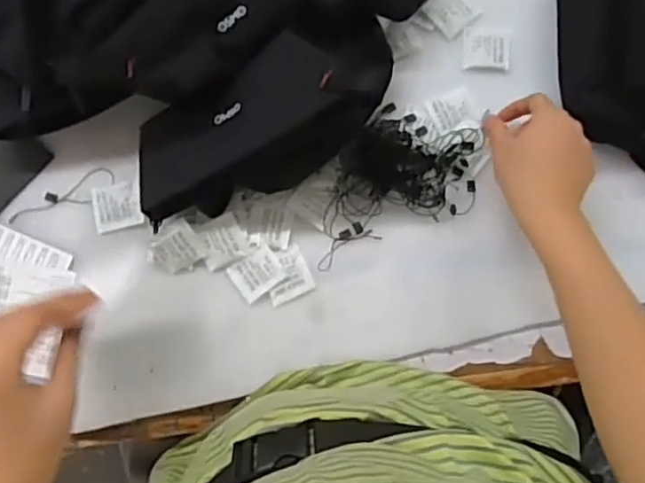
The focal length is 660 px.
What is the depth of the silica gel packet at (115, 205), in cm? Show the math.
Edges: (92, 212), (139, 202)
Real span ≈ 4.1 cm
Apparent span = √((139 − 92)² + (212 − 202)²) = 48 px
Distance from the camera = focal length × real span / apparent span = 660 × 4.1 / 48 = 56.4 cm
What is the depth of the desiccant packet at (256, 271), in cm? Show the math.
Edges: (233, 285), (278, 253)
Real span ≈ 4.6 cm
Apparent span = √((278 − 233)² + (285 − 253)²) = 55 px
Distance from the camera = focal length × real span / apparent span = 660 × 4.6 / 55 = 55.2 cm
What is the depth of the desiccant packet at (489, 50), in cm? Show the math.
Edges: (462, 51), (511, 50)
Real span ≈ 4.4 cm
Apparent span = √((511 − 462)² + (51 − 50)²) = 49 px
Distance from the camera = focal length × real span / apparent span = 660 × 4.4 / 49 = 59.3 cm
